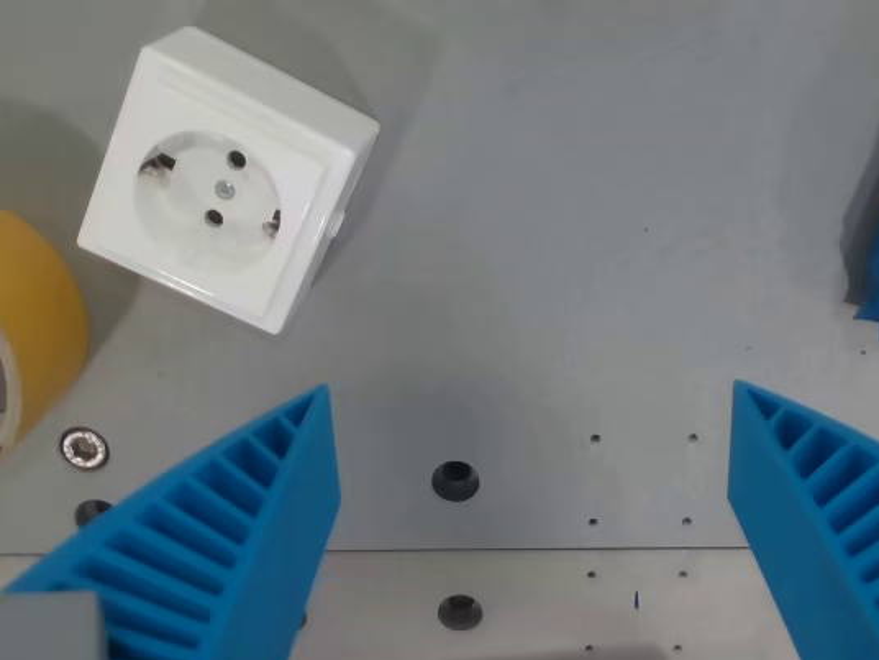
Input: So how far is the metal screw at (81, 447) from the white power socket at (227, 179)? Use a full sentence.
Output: The 3D distance between the metal screw at (81, 447) and the white power socket at (227, 179) comes to 5.3 inches.
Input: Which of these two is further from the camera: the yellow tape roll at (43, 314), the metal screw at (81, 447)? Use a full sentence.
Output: When the yellow tape roll at (43, 314) and the metal screw at (81, 447) are compared by camera distance, the farther is the metal screw.
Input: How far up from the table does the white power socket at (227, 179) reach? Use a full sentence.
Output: In this pose, the height of the white power socket at (227, 179) is 2.0 inches.
